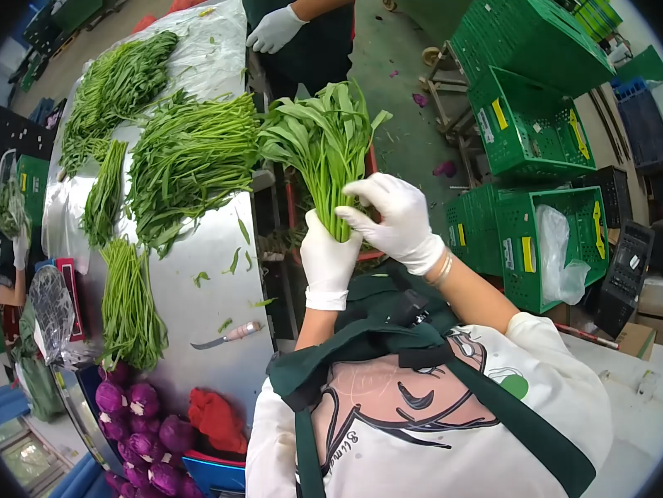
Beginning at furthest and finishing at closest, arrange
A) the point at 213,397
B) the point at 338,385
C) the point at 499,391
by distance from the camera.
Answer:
the point at 213,397, the point at 338,385, the point at 499,391

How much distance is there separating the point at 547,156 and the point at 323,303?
1.285m

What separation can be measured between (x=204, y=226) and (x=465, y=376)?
59.6 centimetres

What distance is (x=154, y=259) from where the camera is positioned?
0.559 m

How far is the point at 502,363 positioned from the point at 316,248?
0.875ft

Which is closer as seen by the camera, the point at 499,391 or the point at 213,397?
the point at 499,391

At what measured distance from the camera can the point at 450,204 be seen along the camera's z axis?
1.334 metres

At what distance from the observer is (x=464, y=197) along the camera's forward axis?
114.2 centimetres

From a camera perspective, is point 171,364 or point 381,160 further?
point 381,160

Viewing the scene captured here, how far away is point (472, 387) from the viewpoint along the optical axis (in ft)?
0.594

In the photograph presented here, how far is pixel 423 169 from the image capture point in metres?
1.375

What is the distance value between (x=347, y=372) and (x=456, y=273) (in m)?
0.181

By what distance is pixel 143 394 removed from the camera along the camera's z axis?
19.22 inches

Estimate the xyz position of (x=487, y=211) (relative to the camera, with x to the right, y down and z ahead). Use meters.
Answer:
(0.671, -0.164, 0.938)

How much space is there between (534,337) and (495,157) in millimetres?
794

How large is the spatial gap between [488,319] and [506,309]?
34 mm

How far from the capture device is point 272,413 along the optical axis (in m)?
0.277

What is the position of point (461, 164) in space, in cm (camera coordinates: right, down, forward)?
(76.9, -50.1, 131.1)

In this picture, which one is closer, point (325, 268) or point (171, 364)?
point (325, 268)

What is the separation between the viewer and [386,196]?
0.258 m

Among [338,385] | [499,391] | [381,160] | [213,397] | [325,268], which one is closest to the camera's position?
[499,391]

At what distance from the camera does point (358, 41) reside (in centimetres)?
148.0

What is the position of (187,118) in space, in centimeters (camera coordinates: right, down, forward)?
(-33.9, -31.0, 47.2)
